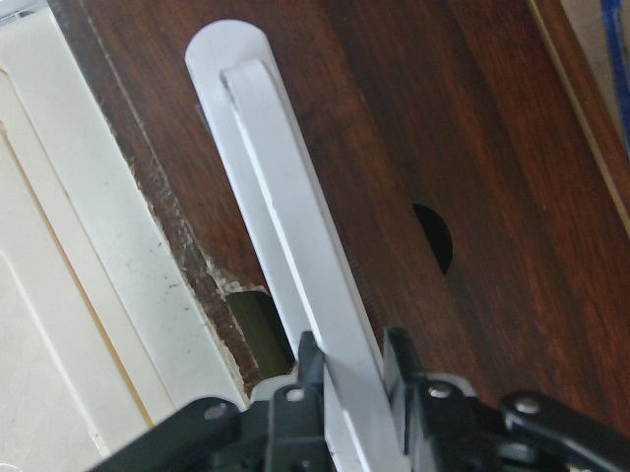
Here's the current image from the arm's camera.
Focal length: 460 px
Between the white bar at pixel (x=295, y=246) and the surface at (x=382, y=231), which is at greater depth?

The surface at (x=382, y=231)

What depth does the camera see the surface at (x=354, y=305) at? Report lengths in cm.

Roughly 14.0 cm

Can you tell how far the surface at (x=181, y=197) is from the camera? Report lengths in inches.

Roughly 7.3 in

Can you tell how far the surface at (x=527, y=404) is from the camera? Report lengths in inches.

Roughly 4.0 in

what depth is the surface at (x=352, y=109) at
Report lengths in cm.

Roughly 17.6 cm

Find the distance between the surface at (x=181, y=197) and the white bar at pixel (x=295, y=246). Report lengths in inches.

Roughly 2.8 in

